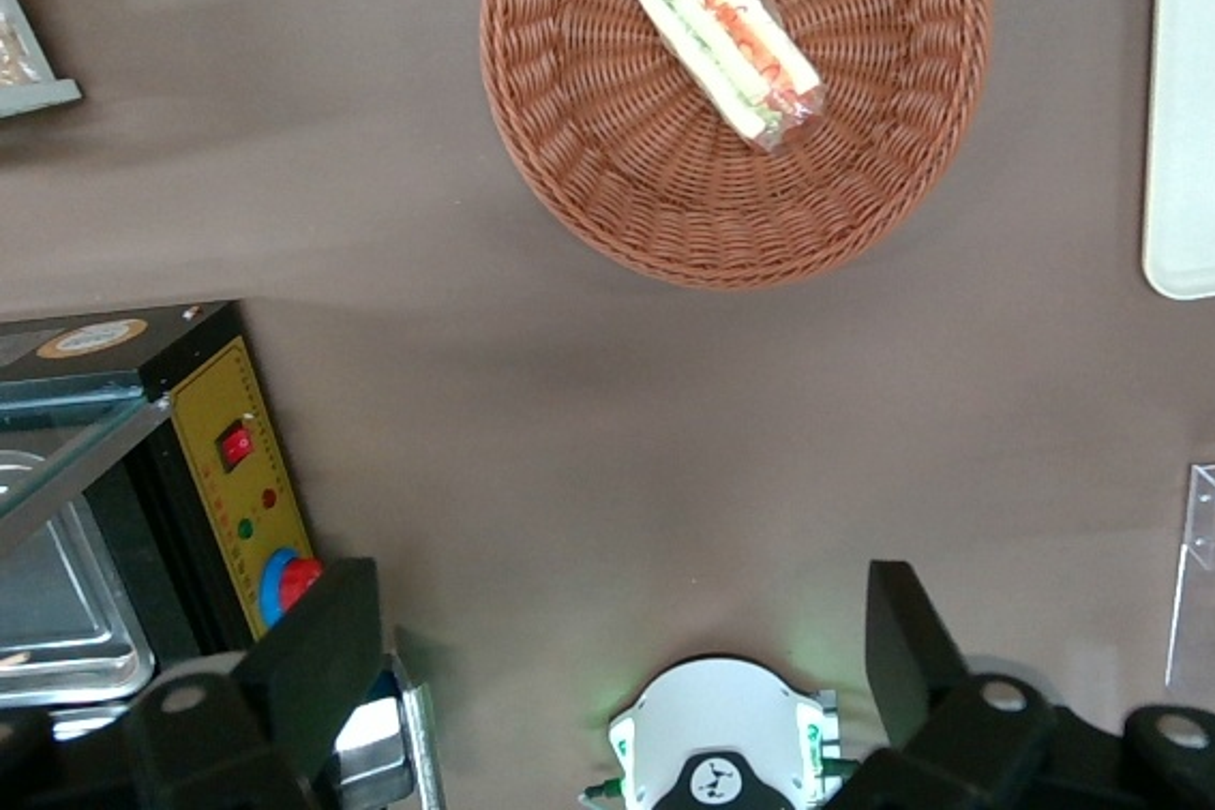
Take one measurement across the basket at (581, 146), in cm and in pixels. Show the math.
Physical span ≈ 29.0 cm
Edges: (481, 35), (988, 35)
Apparent span = 988 - 481 = 507 px
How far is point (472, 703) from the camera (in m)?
0.724
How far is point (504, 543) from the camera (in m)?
0.663
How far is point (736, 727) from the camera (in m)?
0.646
